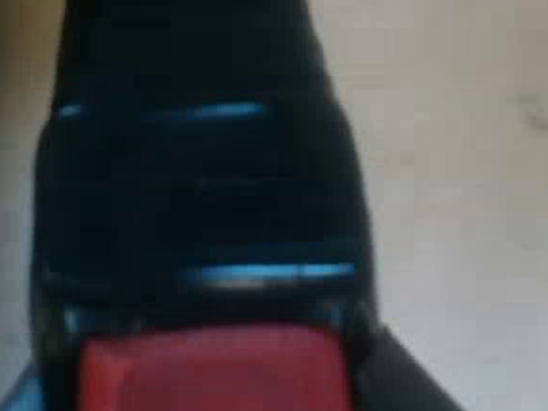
From the camera, how far is point (531, 366)? (in cm) Round it.
Answer: 28 cm
What is the depth value of point (484, 215)? (in cm) Round it.
Answer: 30 cm
So how far away from us is point (459, 172) in this picture? (in cm) Round it.
Answer: 30 cm
